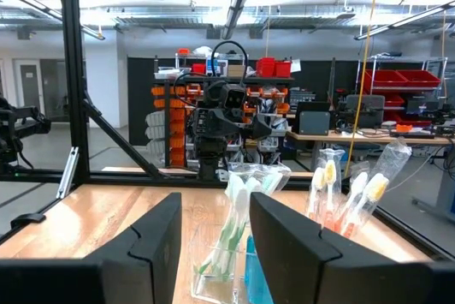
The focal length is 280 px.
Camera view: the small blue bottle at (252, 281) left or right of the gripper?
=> right
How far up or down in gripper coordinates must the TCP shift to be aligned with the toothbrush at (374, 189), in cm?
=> down: 9.3 cm
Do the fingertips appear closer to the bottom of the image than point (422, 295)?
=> no
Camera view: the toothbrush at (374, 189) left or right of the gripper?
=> right
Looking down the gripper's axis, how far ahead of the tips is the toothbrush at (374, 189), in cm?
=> about 18.9 cm
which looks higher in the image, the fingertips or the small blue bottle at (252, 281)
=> the fingertips
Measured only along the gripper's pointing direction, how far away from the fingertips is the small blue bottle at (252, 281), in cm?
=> about 16.4 cm
